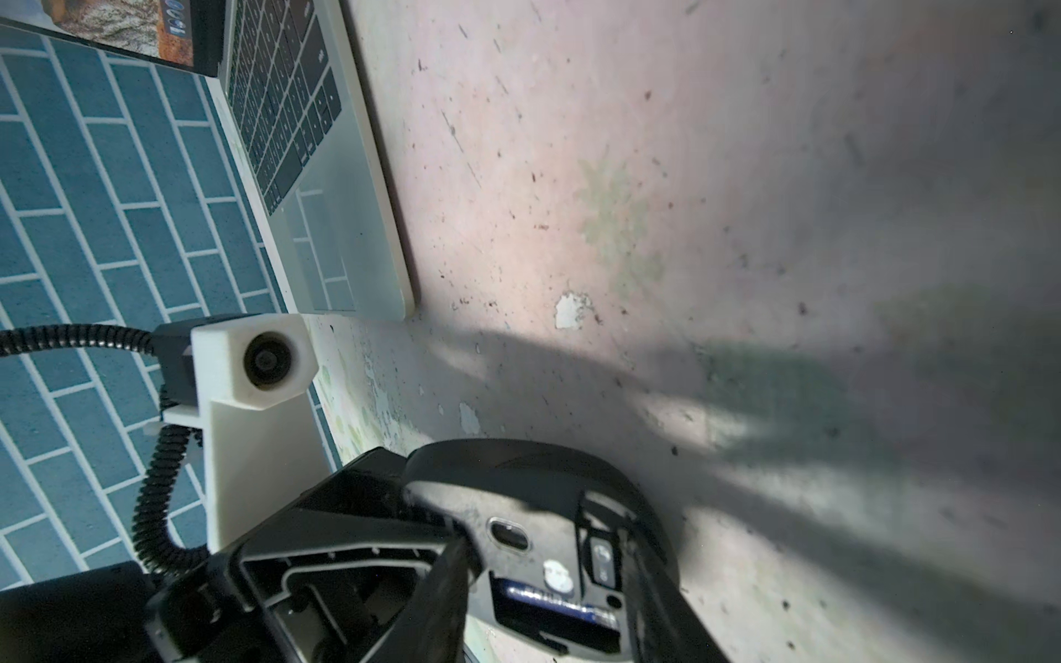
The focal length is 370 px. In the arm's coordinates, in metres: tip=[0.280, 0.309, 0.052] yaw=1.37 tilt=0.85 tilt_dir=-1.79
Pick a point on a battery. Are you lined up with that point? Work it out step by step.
Battery: pixel (551, 603)
Where the gripper would land if lowered straight down: (566, 531)
Error right in the picture ≈ -0.002 m
Error up in the picture ≈ -0.028 m
Picture right, in the arm's axes = (cos(yaw), sin(yaw)) = (cos(1.37), sin(1.37)) = (0.199, 0.980)
Picture up, in the arm's axes = (-sin(yaw), cos(yaw)) = (-0.980, 0.199)
Move = error right · picture right + error up · picture up = -0.002 · (0.199, 0.980) + (-0.028) · (-0.980, 0.199) = (0.027, -0.008) m
Goal = tip + move = (0.280, 0.309) + (0.027, -0.008) = (0.307, 0.301) m
Length of the move = √(0.027² + (-0.008)²) = 0.028 m
Lined up (within 0.02 m)? 0.028 ≥ 0.02, so no
